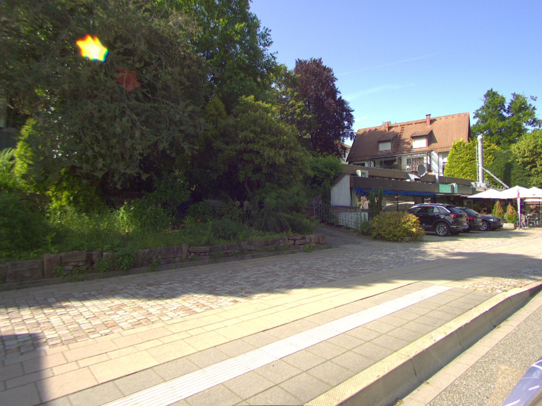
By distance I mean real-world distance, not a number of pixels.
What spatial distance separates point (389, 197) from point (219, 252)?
18.3 meters

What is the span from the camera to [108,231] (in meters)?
7.37

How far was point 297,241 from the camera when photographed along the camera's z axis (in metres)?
9.99

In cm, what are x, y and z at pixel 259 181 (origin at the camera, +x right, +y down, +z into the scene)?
(-36, -67, 1104)

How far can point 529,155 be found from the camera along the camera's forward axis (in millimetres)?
37977

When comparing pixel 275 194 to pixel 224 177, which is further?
pixel 224 177

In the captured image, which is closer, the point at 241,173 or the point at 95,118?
the point at 95,118

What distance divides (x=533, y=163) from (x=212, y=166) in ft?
136

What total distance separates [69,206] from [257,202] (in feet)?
17.6

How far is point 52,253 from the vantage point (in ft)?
20.1

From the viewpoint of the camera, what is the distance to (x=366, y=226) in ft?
46.0

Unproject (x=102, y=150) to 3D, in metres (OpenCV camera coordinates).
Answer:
(-4.13, -1.24, 8.27)

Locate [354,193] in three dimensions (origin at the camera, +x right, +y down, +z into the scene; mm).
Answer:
(5250, -577, 21203)

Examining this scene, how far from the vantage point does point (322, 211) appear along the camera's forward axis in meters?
16.3

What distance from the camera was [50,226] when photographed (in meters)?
7.63

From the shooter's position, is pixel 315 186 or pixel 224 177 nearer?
pixel 224 177

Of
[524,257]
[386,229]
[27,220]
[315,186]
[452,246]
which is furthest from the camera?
[315,186]

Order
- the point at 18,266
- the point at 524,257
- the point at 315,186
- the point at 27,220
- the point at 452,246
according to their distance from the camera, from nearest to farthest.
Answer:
the point at 18,266, the point at 27,220, the point at 524,257, the point at 452,246, the point at 315,186

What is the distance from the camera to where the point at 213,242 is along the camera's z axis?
8477 millimetres

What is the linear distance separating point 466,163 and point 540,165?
732 cm

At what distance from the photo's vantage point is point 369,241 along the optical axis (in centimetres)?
1268

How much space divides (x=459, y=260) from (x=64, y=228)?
9.42m

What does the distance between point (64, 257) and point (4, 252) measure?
0.96 m
